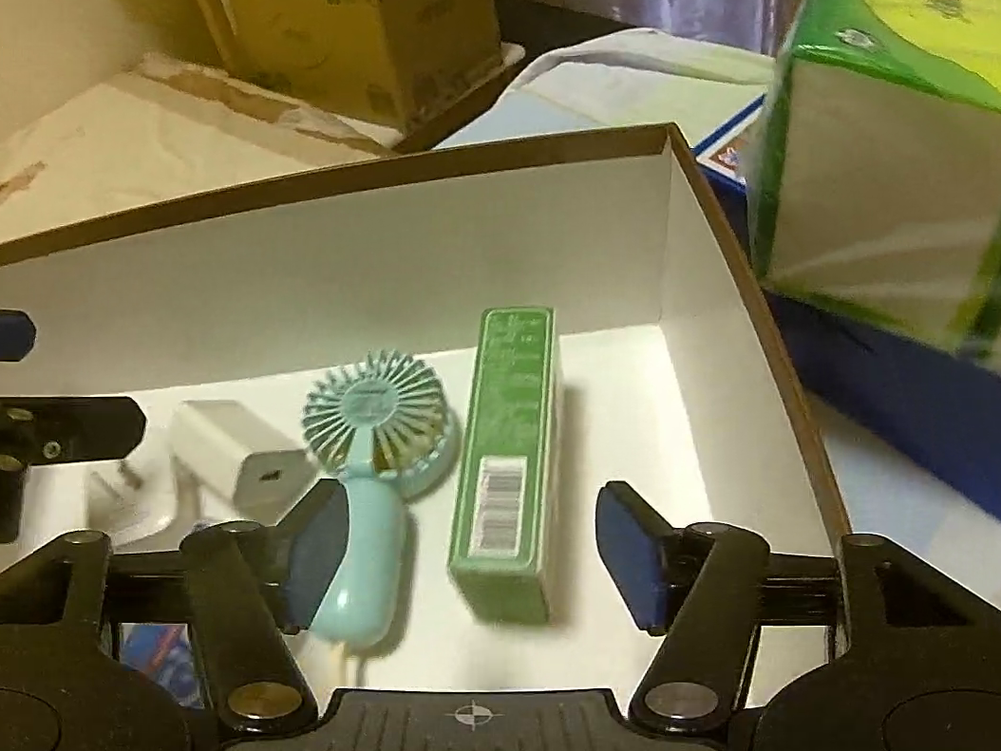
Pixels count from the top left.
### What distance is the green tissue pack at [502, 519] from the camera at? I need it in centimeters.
22.9 cm.

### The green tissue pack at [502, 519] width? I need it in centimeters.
About 3.2 cm.

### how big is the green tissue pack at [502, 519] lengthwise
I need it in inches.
Probably 4.8 in.

